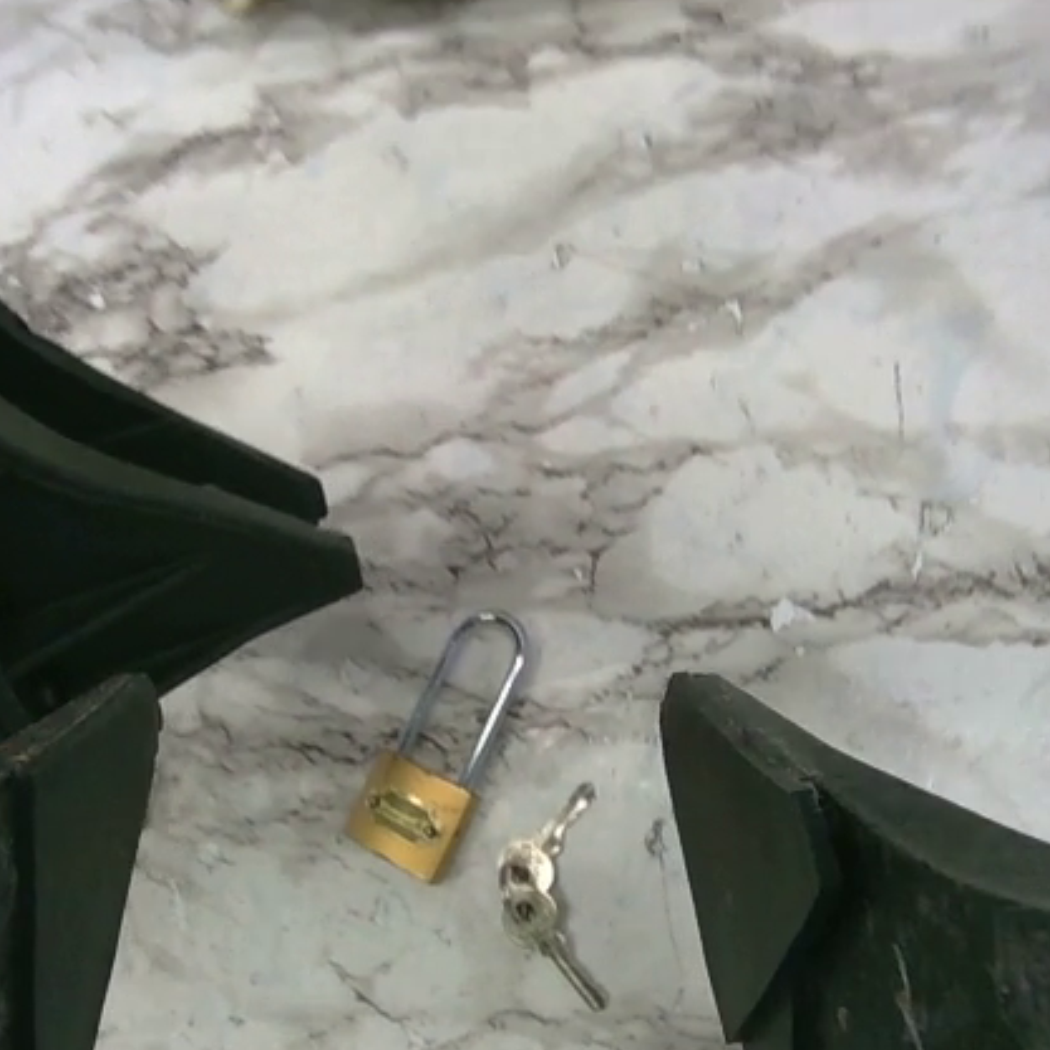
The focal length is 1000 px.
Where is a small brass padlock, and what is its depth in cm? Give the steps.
Location: (414, 812)
Opposite edges: (389, 859), (510, 616)
Size in the image = √((510 - 389)² + (859 - 616)²) = 271 px
Physical size ≈ 7.4 cm
Depth = focal length × physical size / size in the image = 1000 × 7.4 / 271 = 27.3 cm
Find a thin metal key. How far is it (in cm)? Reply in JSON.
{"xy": [532, 917], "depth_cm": 25.2}
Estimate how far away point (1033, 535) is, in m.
0.238
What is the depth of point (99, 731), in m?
0.124
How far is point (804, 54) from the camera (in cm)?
29.9
